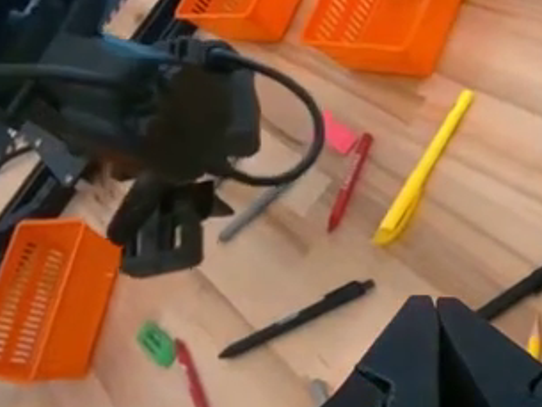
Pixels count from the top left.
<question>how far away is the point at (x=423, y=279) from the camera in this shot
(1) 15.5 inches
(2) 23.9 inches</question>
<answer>(1) 15.5 inches</answer>
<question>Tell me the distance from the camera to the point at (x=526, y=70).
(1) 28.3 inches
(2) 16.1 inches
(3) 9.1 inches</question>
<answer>(2) 16.1 inches</answer>
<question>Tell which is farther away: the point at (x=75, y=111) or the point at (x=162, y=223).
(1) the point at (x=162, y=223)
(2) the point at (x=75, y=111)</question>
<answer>(1) the point at (x=162, y=223)</answer>
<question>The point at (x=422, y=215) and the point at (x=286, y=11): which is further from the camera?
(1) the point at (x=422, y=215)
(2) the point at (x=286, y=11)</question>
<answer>(2) the point at (x=286, y=11)</answer>
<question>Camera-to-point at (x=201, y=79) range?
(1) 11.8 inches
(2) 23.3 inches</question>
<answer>(1) 11.8 inches</answer>
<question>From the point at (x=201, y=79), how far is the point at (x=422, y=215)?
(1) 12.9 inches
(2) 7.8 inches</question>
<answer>(2) 7.8 inches</answer>
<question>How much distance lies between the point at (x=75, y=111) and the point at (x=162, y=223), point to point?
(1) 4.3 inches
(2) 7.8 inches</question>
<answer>(1) 4.3 inches</answer>
